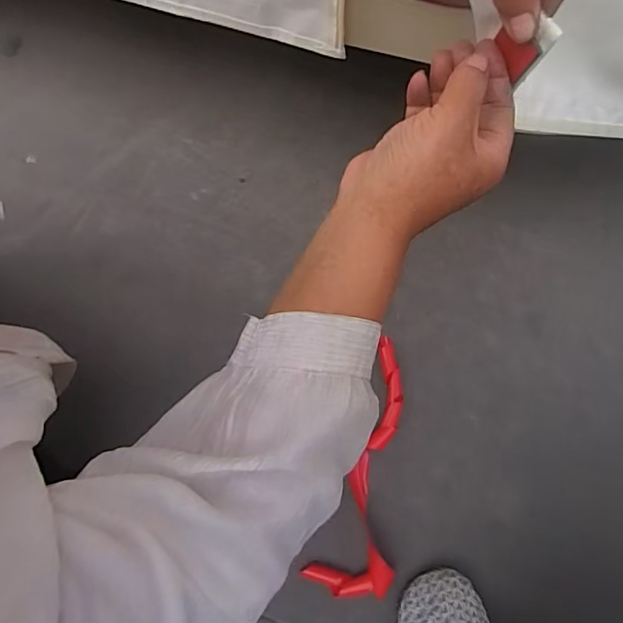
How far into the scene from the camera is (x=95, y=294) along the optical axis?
0.667 m

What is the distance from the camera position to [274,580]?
9.62 inches

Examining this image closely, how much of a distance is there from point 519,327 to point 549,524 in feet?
0.721

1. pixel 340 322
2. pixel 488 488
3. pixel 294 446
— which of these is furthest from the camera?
pixel 488 488

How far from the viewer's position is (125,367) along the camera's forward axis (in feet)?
2.087

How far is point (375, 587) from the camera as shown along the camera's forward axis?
0.510 metres

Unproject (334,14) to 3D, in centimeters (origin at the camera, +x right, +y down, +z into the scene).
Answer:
(2.0, -25.9, 42.9)

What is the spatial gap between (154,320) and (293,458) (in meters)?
0.470

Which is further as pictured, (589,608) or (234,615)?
(589,608)

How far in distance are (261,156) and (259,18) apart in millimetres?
236

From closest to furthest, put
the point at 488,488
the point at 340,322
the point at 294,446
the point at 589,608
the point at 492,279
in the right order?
the point at 294,446, the point at 340,322, the point at 589,608, the point at 488,488, the point at 492,279

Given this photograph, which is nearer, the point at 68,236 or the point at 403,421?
the point at 403,421

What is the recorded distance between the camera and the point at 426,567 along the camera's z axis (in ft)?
1.717

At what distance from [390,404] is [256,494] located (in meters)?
0.350

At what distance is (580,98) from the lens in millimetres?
406

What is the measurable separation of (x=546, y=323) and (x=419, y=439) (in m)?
0.207

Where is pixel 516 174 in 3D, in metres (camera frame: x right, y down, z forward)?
(0.294, -0.197, 0.701)

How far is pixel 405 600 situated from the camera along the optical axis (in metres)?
0.496

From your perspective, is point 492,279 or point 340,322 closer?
point 340,322

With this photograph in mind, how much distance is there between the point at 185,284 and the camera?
663 millimetres

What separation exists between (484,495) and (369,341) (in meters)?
0.368

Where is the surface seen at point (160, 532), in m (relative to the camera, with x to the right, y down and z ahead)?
(-0.066, 0.097, 0.219)

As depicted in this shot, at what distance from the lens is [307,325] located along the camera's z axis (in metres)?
0.262
